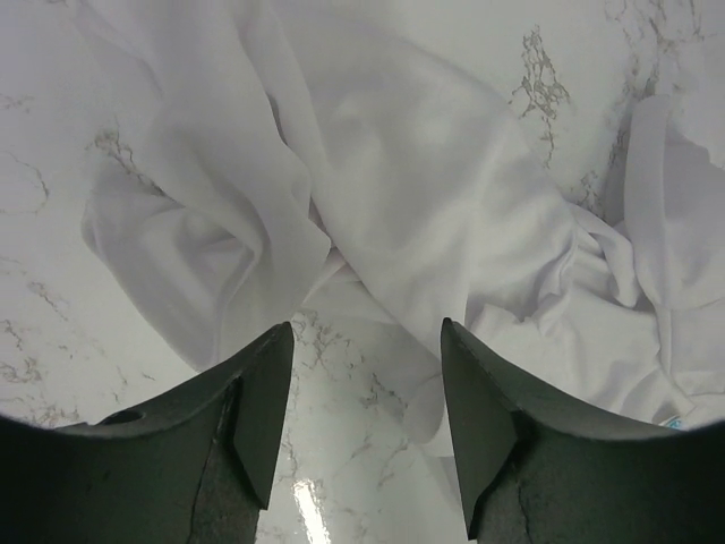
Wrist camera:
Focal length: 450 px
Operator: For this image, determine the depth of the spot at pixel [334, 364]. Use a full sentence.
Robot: Relative to the camera, the spot at pixel [334, 364] sits at a depth of 11.1 in.
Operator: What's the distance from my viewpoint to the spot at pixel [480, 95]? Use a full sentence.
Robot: The spot at pixel [480, 95] appears at a camera distance of 10.1 in.
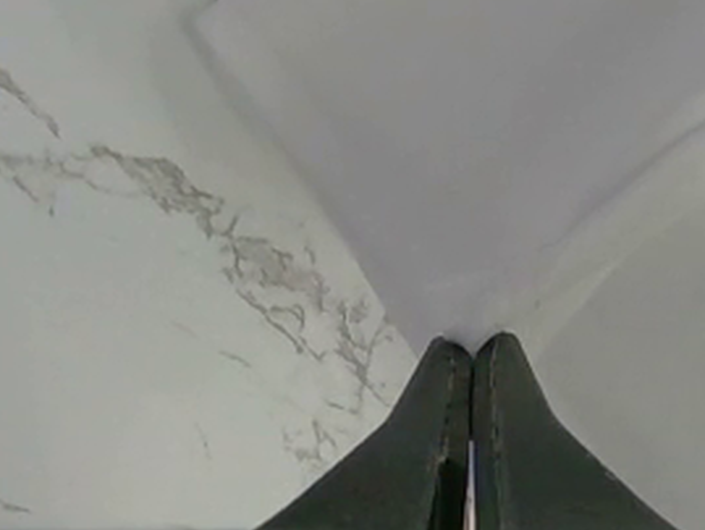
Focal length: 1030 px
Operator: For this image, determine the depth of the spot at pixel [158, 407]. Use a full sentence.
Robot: Relative to the camera, the spot at pixel [158, 407] sits at a depth of 10.9 in.
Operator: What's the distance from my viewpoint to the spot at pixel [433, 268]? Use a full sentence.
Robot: The spot at pixel [433, 268] appears at a camera distance of 10.1 in.
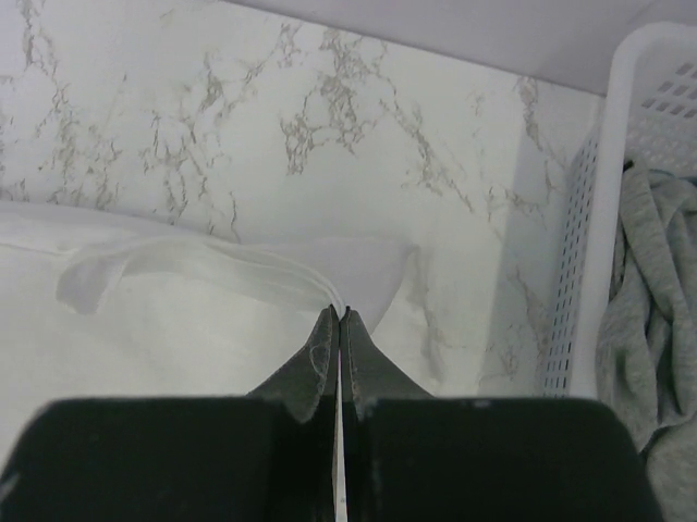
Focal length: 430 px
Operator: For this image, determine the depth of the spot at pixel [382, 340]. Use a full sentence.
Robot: Relative to the camera, the spot at pixel [382, 340] sits at a depth of 12.1 in.
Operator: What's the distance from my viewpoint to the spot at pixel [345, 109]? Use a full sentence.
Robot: The spot at pixel [345, 109] appears at a camera distance of 13.6 in.
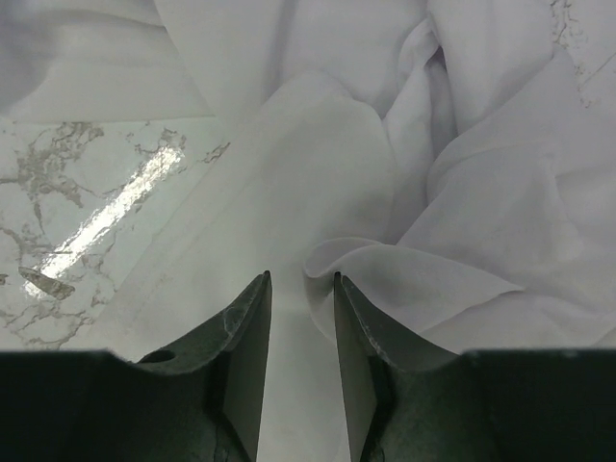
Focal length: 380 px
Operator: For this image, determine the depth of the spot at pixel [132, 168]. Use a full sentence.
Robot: Relative to the camera, the spot at pixel [132, 168] sits at a depth of 6.9 in.
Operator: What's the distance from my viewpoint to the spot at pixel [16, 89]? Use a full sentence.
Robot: The spot at pixel [16, 89] appears at a camera distance of 6.6 in.
